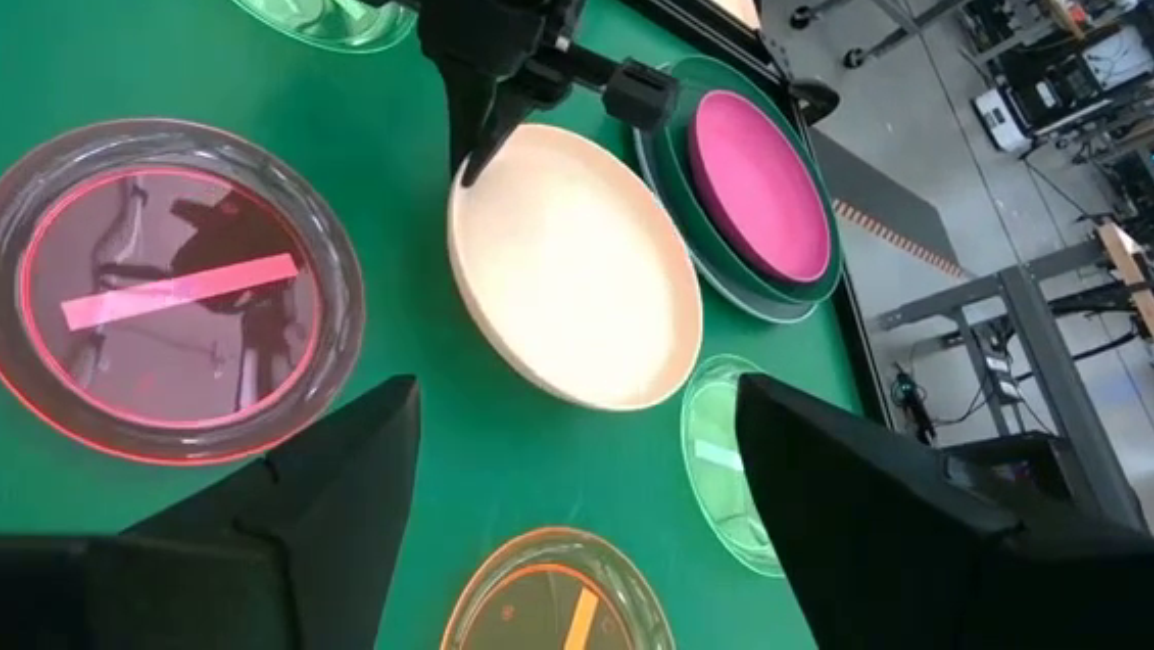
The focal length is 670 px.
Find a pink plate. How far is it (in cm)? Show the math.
Pixel: (760, 199)
Opposite edges: (696, 107), (820, 277)
Size in pixels = √((820 − 696)² + (277 − 107)²) = 210 px
True size ≈ 18.6 cm
Distance from the camera = focal length × true size / size in pixels = 670 × 18.6 / 210 = 59.3 cm
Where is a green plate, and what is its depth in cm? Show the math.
Pixel: (705, 76)
Opposite edges: (680, 62), (800, 302)
Size in pixels = √((800 − 680)² + (302 − 62)²) = 268 px
True size ≈ 24.1 cm
Distance from the camera = focal length × true size / size in pixels = 670 × 24.1 / 268 = 60.3 cm
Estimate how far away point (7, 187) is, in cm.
25.9
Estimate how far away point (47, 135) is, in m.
0.281
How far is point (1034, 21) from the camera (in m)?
4.250
